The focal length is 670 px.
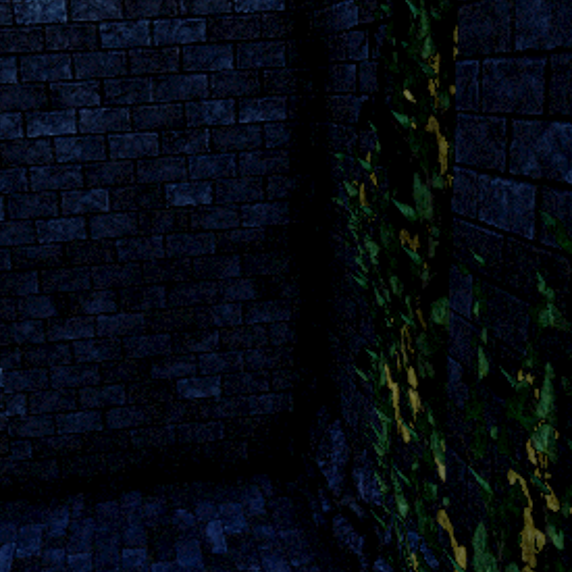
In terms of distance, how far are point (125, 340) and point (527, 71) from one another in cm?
370

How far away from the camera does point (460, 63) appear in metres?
2.42

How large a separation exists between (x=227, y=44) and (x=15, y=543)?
391cm

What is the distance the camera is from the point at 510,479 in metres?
2.41

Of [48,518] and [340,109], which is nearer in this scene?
[340,109]

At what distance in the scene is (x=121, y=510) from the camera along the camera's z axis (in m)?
5.15

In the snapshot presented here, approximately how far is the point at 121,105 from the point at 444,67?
2507mm

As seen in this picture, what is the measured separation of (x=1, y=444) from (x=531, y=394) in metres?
4.19

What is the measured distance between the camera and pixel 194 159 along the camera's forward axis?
4781mm

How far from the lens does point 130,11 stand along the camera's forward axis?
172 inches

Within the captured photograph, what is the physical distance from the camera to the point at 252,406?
5.49 metres

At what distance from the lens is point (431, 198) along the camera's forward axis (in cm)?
311

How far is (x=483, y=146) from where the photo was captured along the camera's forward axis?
7.73 ft

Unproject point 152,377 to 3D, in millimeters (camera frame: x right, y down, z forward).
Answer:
(-1072, 706, 5196)

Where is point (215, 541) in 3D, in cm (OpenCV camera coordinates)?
(-54, 179, 488)

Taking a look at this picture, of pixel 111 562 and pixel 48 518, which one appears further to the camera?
pixel 48 518

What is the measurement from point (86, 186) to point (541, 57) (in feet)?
11.2

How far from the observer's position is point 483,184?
2387 mm

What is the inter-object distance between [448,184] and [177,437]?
3190 millimetres

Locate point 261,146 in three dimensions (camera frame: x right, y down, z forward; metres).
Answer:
(-0.21, -1.04, 4.89)
